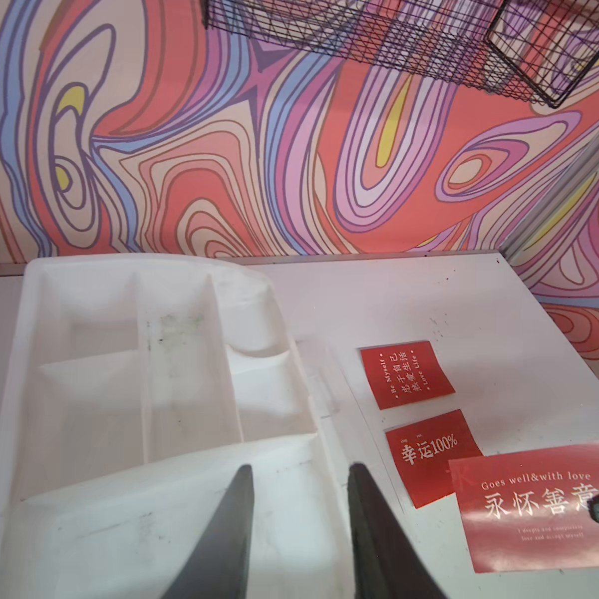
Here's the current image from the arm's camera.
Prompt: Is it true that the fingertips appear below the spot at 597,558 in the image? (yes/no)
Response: No

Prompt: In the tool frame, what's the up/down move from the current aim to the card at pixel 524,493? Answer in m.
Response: Down: 0.213 m

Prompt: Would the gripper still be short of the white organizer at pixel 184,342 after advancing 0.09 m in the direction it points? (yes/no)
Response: Yes

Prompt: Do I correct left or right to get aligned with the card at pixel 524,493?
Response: Right

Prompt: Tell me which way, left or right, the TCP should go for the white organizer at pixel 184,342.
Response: Left

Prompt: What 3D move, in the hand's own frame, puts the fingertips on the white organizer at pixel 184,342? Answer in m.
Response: Left: 0.089 m / down: 0.059 m / forward: 0.151 m

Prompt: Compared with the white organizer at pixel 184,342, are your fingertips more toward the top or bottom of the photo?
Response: Bottom

